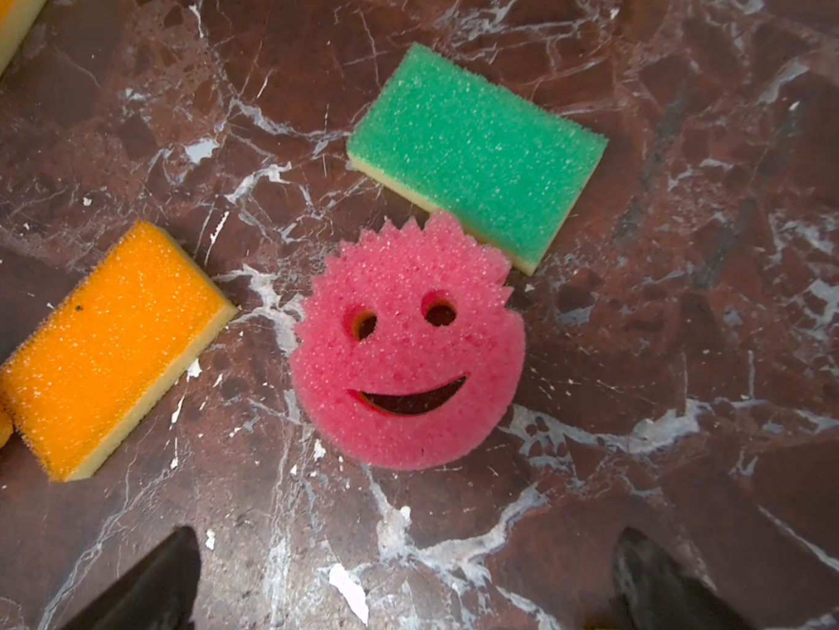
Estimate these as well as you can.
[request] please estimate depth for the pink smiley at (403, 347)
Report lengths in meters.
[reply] The pink smiley at (403, 347) sits about 0.178 meters away.
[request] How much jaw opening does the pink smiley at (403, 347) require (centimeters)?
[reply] Roughly 10.1 centimeters.
